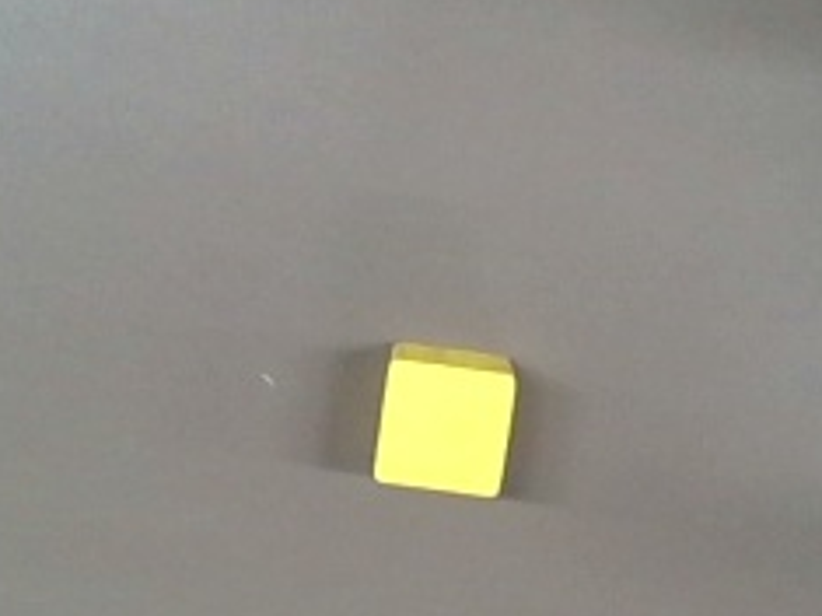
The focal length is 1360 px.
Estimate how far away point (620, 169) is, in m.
0.558
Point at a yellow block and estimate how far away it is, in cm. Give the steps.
Position in the image: (452, 397)
Edge pixels: (436, 487), (455, 352)
Size in the image = sqrt((455 - 436)**2 + (487 - 352)**2) = 136 px
True size ~ 5.3 cm
Distance from the camera = focal length * true size / size in the image = 1360 * 5.3 / 136 = 53.0 cm
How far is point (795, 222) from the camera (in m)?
0.559
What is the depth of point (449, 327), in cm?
56.8
